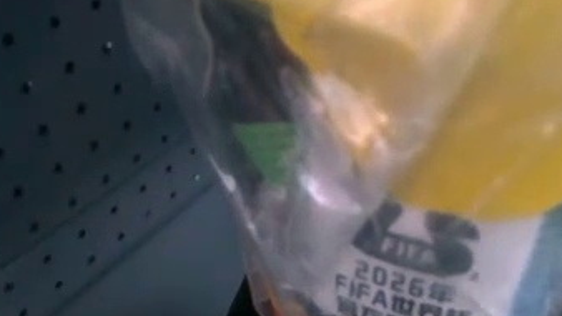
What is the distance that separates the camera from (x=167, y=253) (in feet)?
1.279

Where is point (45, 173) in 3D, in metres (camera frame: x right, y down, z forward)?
(-0.123, 0.009, 0.312)

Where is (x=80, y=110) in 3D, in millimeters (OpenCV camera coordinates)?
(-107, -25, 321)

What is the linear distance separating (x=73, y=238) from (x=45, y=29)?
0.123 m

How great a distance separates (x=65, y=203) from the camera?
1.081ft

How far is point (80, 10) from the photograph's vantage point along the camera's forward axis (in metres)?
0.300

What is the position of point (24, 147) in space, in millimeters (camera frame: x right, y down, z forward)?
(-127, -5, 295)

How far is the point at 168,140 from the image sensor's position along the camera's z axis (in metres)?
0.387

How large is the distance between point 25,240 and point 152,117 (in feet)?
0.343

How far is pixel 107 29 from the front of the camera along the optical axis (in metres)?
0.318

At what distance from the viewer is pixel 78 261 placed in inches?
13.84

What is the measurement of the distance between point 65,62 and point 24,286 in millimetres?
127

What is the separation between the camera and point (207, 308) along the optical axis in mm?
352

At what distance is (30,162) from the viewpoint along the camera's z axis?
302 mm

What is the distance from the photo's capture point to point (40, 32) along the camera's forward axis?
0.933 ft
